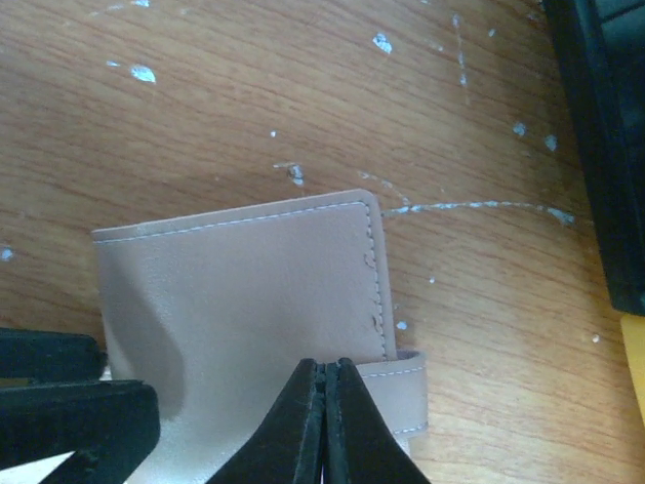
distance camera to the surface at <388, 27> (inches):
5
the surface at <21, 44> distance from lens (inches):
4
the surface at <608, 441> distance to camera (inches):
6
lens-to-surface at <606, 313> distance (inches):
6
depth at the surface at <109, 82> (inches):
4
